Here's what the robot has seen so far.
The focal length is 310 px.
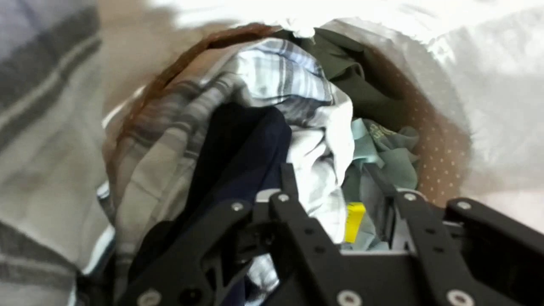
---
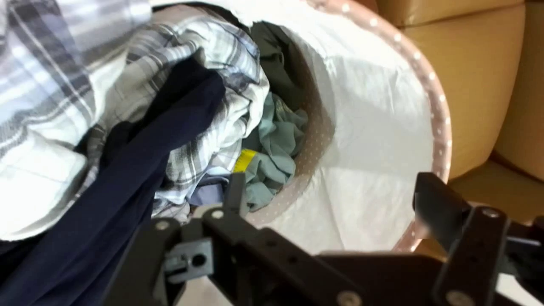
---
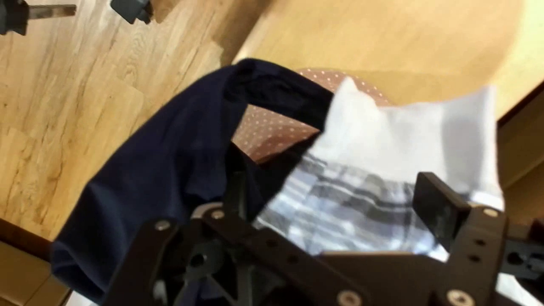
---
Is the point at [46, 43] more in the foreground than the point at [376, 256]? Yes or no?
No.
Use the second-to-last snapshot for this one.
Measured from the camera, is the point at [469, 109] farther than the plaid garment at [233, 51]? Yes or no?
Yes.
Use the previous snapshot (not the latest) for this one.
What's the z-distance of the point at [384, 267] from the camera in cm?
Close to 9.1 cm.
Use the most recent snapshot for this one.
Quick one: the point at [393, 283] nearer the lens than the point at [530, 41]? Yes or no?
Yes.
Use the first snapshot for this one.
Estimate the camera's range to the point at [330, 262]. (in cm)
Maybe 8.3 cm.
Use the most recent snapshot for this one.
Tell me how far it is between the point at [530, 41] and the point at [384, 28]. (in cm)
They're about 25.7 cm apart.
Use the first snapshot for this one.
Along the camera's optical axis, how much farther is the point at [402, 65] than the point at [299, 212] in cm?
The gap is 23.1 cm.
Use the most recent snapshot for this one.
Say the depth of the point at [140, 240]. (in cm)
The point at [140, 240] sits about 10.0 cm away.
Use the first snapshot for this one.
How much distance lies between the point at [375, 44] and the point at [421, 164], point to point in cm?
Somewhere around 16.1 cm.
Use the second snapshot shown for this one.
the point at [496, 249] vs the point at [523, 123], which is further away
The point at [523, 123] is farther.
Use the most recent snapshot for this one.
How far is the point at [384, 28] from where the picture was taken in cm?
I'd say 56.6 cm.
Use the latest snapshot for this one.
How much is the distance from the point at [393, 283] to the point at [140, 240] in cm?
Just about 7.7 cm.
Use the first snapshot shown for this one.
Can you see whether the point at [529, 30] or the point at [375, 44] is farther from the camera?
That would be the point at [375, 44].
